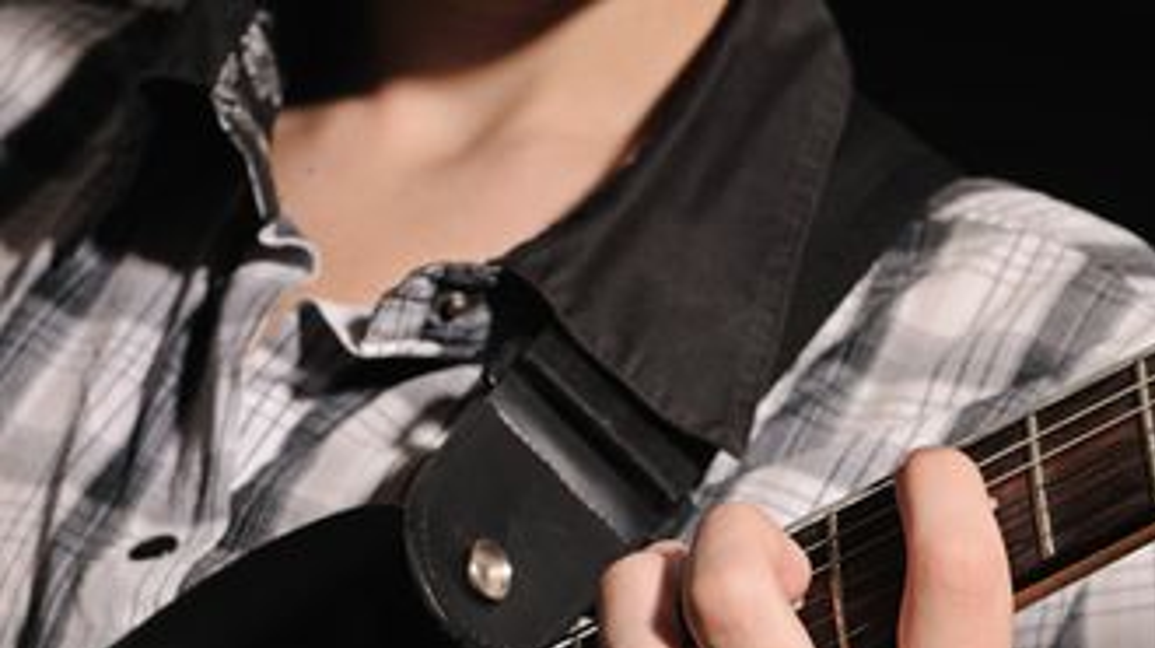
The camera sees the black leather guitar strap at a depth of 932 mm.
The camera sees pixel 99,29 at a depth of 1156 mm.
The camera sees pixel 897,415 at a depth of 943 mm.
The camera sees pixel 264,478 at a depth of 957 mm.
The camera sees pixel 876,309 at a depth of 967 mm.
